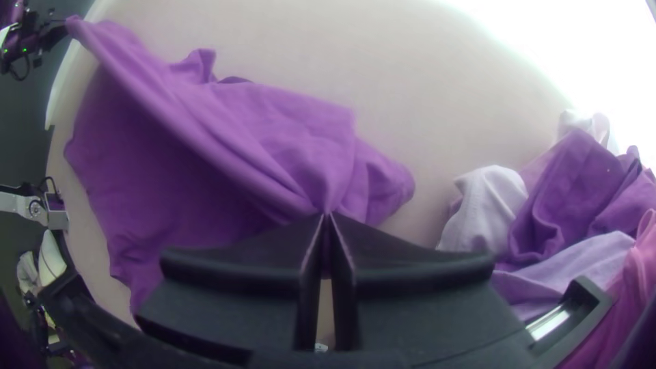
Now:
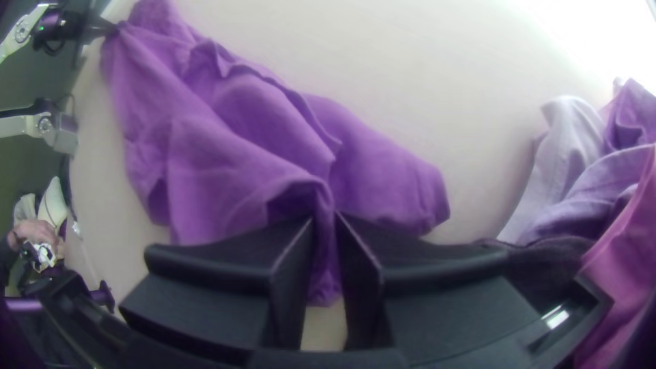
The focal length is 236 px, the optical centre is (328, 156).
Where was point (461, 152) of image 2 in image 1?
hidden
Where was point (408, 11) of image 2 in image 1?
[315, 89]
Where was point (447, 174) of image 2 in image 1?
hidden
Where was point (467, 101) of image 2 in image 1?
hidden
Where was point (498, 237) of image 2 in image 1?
hidden
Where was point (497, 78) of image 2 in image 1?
[409, 149]
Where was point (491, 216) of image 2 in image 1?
hidden
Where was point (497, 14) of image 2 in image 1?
[417, 63]
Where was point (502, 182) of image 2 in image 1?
hidden
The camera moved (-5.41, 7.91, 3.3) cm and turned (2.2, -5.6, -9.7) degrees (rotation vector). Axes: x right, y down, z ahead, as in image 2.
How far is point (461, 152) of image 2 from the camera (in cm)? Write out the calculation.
Same point in image 1: hidden, so can't triangulate
Depth by eye ~ 14.8 cm
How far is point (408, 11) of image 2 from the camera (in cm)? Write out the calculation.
Same point in image 1: (315, 89)
Lens distortion: too large to triangulate
Depth by eye ~ 17.2 cm
